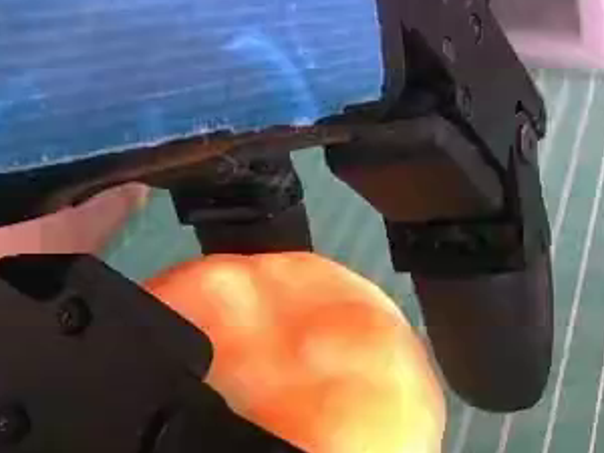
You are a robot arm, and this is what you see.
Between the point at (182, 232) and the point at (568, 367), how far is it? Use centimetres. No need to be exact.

About 14 cm.

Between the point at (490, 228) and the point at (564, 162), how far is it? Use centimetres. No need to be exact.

About 14 cm.

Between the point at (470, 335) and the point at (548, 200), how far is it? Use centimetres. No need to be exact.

About 11 cm.

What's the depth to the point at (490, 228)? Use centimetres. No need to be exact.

About 13 cm.

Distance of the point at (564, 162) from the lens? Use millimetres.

About 249 mm.

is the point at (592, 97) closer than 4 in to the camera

No.

